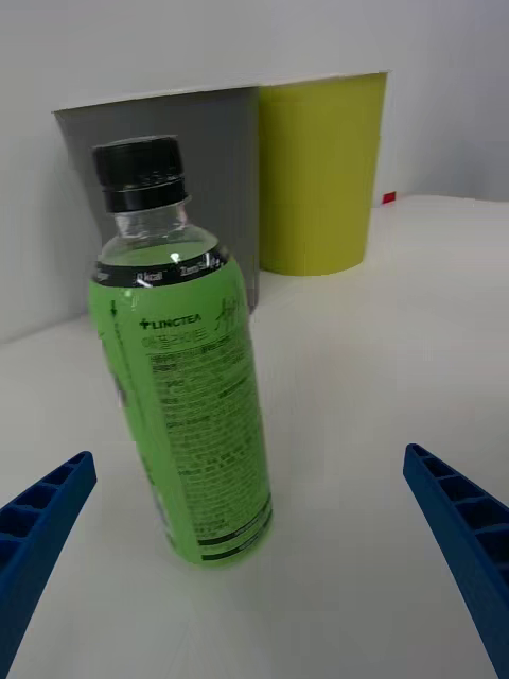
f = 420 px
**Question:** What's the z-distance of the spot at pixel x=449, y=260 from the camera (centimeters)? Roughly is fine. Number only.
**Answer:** 55

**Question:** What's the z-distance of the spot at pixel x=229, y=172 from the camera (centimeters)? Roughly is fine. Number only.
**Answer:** 37

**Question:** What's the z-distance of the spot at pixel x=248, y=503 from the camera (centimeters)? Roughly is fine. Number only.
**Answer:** 20

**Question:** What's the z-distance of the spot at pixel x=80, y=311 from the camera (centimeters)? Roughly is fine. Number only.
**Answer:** 53

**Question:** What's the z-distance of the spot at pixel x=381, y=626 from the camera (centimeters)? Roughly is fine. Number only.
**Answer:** 18

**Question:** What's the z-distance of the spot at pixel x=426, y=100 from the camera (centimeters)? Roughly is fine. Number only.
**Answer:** 79

